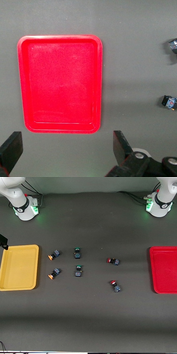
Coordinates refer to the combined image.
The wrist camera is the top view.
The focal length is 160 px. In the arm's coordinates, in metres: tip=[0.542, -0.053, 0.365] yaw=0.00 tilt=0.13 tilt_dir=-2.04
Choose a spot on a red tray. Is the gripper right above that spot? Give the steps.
Red tray: at (61, 84)
Spot straight below the gripper: (81, 78)
Error right in the picture ~ -0.069 m
Error up in the picture ~ -0.020 m
Picture right, in the arm's axes = (cos(yaw), sin(yaw)) = (cos(0.00), sin(0.00)) = (1.000, 0.000)
Picture up, in the arm's axes = (-sin(yaw), cos(yaw)) = (0.000, 1.000)
Move = error right * picture right + error up * picture up = -0.069 * (1.000, 0.000) + (-0.020) * (0.000, 1.000) = (-0.069, -0.020) m
Target = tip + move = (0.542, -0.053) + (-0.069, -0.020) = (0.473, -0.073) m
Length of the move = sqrt((-0.069)**2 + (-0.020)**2) = 0.072 m
Lined up (within 0.02 m)? 0.072 >= 0.02, so no
